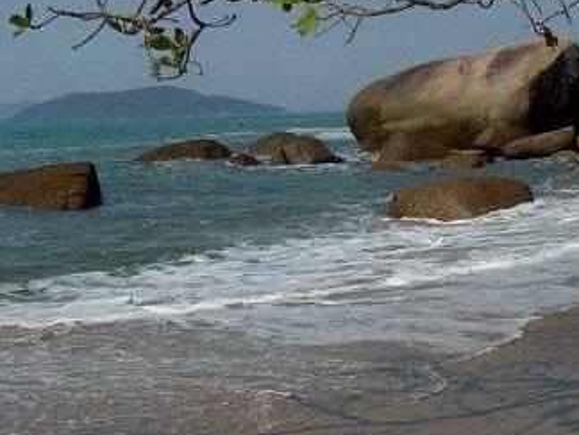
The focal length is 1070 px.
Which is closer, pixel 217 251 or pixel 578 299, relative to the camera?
pixel 578 299

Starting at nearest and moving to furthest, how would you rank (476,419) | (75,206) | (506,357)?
1. (476,419)
2. (506,357)
3. (75,206)

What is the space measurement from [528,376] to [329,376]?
104 cm

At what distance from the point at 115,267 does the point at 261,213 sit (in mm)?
5165

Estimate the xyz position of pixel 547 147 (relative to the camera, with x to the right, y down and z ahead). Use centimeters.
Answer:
(661, -179, 2702)

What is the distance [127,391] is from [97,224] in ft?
32.6

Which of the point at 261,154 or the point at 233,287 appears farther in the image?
the point at 261,154

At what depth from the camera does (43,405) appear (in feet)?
17.6

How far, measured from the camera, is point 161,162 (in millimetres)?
31173

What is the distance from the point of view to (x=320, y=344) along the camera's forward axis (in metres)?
6.55

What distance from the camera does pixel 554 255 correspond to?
1034 cm

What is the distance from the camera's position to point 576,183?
19968mm

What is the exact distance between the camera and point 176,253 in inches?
479

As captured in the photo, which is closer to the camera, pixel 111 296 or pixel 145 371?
pixel 145 371

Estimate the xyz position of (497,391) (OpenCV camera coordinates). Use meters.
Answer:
(1.03, 0.85, 5.22)

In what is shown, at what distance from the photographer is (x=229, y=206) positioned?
17477 mm

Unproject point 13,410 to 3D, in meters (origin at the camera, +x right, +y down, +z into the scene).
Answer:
(-1.35, 0.94, 5.29)

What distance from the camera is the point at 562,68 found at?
28.0 metres

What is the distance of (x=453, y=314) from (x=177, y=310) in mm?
2082

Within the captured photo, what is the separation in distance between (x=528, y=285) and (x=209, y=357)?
3.29 metres

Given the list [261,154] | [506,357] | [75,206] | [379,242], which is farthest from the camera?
[261,154]

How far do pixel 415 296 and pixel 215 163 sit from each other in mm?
21483

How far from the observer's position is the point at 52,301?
29.7ft
